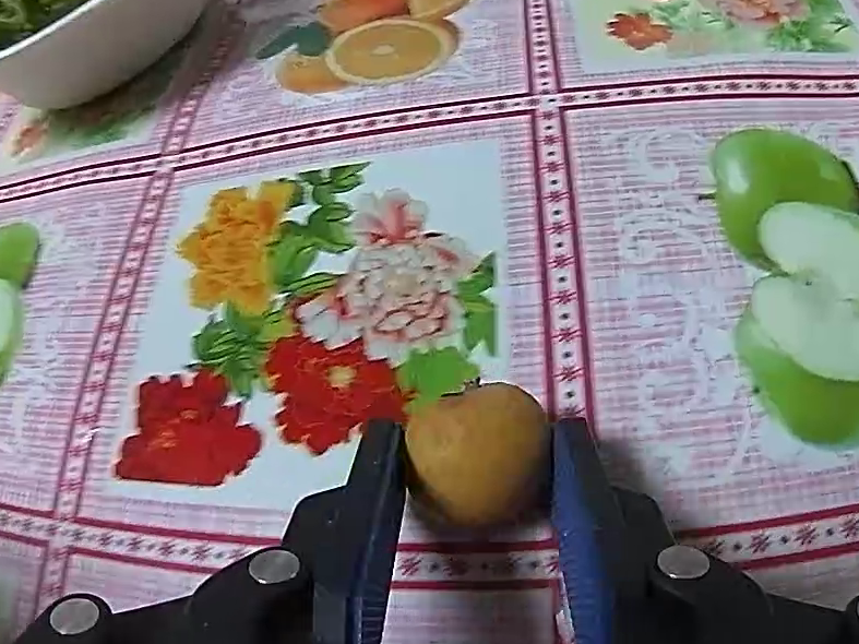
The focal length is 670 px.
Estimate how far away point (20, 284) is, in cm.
18.6
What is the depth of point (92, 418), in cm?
15.2
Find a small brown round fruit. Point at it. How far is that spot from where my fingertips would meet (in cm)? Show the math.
Where the fingertips would meet: pixel (478, 451), depth: about 12.9 cm
Small brown round fruit: pixel (481, 448), depth: about 11.2 cm
Ahead = object depth - fingertip depth = 11.2 - 12.9 = -1.7 cm
Right of the fingertips: about 0.1 cm
Down from the fingertips: about -0.6 cm
Total distance = sqrt(ahead^2 + right^2 + down^2) = sqrt((-1.7)^2 + 0.1^2 + (-0.6)^2) = 1.8 cm
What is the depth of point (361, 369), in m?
0.149
